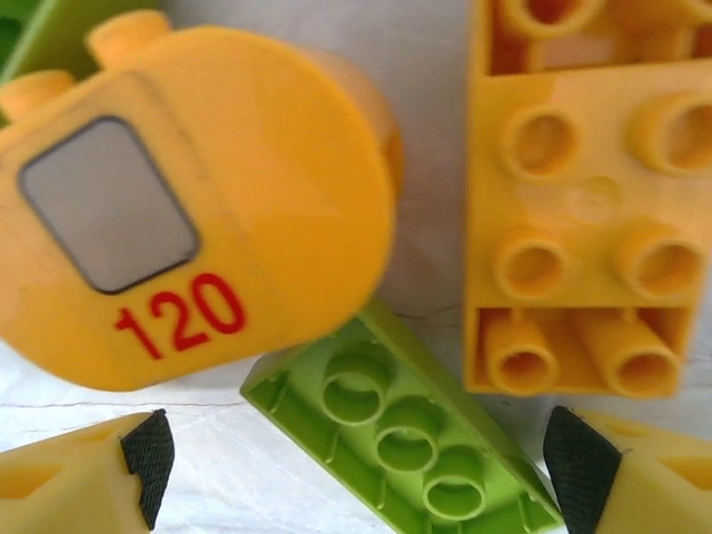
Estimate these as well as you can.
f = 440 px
Reading the photo as a north-up map, which of the lime green brick at x=401, y=434 or the orange studded brick at x=579, y=200 would you reach first when walking in from its southern edge?
the lime green brick
Which of the lime green brick at x=401, y=434 or the orange studded brick at x=579, y=200 does not have the other one to its left, from the camera's view?
the lime green brick
Sweeping the lime green brick at x=401, y=434 closer to the orange studded brick at x=579, y=200: fingers go on which side of the lime green brick at x=401, y=434, left or right, in the camera view?
left
If someone said the lime green brick at x=401, y=434 is farther from the camera than the orange studded brick at x=579, y=200, would they be wrong or right?
right
